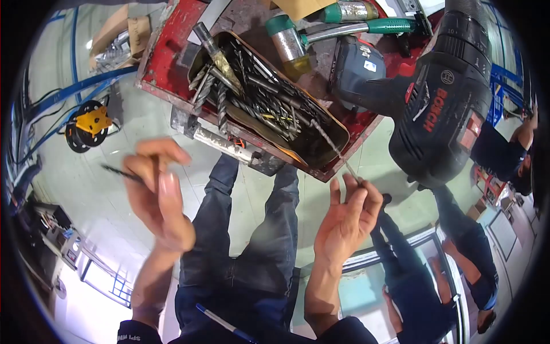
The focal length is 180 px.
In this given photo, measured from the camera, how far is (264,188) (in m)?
1.19

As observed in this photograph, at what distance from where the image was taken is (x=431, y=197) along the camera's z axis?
4.501 feet

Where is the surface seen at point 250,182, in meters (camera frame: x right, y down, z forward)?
(-0.174, 0.101, 1.176)

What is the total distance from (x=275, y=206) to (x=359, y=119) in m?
0.43

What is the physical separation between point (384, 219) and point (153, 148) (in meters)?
1.56

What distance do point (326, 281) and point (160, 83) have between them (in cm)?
43.8

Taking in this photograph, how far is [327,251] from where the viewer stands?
0.22 m

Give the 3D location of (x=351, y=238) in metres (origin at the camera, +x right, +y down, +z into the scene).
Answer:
(0.100, 0.095, 0.206)

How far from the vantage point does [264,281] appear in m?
0.40

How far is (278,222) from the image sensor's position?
0.56m

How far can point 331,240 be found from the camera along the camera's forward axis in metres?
0.22

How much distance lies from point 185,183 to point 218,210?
70.3 cm

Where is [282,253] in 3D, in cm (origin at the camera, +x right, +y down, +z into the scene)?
(1.6, 25.3, 47.9)

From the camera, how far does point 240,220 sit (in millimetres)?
1264

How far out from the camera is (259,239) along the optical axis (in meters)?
0.51

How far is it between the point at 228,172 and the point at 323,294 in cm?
60.3

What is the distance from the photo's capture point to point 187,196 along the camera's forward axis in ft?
3.81
